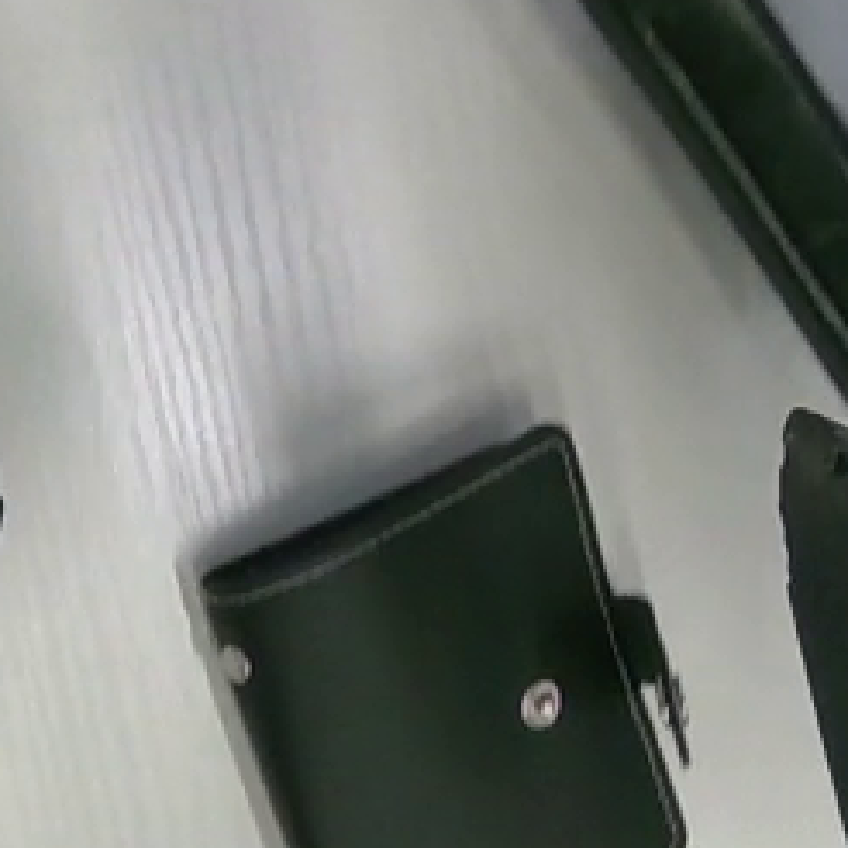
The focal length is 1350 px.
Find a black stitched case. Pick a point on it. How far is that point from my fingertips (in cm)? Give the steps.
Where the fingertips would meet: pixel (381, 455), depth ≈ 14.9 cm
Black stitched case: pixel (436, 660), depth ≈ 25.7 cm
Forward = object depth - fingertip depth = 25.7 - 14.9 = 10.8 cm
Right of the fingertips ≈ 1.1 cm
Down from the fingertips ≈ 5.3 cm
Straight-line distance = sqrt(forward^2 + right^2 + down^2) = sqrt(10.8^2 + 1.1^2 + 5.3^2) = 12.1 cm
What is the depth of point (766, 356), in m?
0.311
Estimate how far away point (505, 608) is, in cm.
26.4
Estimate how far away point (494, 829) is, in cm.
26.5
